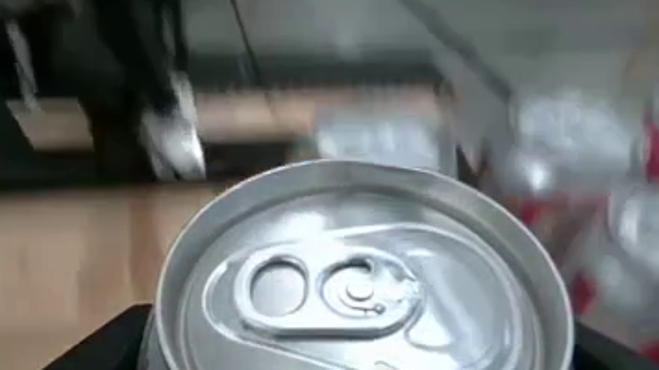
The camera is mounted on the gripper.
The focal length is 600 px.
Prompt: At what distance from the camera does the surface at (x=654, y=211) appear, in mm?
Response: 201 millimetres

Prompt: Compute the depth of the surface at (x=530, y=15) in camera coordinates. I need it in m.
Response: 3.63 metres

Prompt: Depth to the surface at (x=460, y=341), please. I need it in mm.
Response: 82 millimetres

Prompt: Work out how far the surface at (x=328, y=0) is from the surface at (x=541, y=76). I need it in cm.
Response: 125 centimetres

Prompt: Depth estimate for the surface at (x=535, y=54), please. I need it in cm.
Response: 316 centimetres

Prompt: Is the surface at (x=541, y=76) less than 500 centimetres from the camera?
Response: Yes

